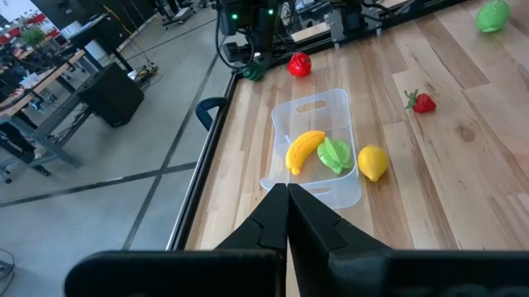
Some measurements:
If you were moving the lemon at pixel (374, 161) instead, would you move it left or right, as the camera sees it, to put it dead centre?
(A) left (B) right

A

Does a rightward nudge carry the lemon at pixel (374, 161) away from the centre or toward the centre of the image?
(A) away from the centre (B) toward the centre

A

